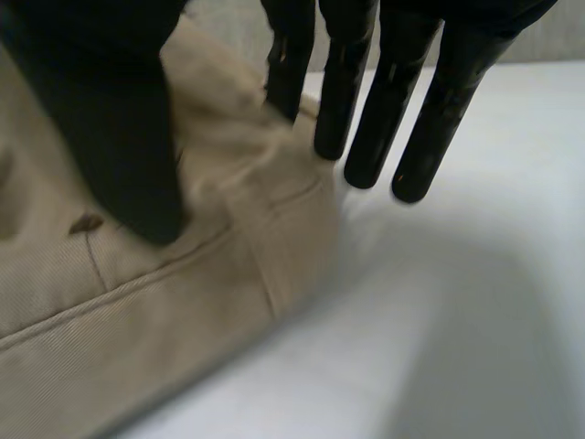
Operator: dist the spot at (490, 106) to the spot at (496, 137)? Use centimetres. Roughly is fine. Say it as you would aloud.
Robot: eight centimetres
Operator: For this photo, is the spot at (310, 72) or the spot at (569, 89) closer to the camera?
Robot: the spot at (569, 89)
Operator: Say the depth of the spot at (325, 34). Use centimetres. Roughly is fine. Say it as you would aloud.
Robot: sixty-four centimetres
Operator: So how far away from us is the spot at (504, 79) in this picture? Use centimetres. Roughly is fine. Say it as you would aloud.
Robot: forty-six centimetres
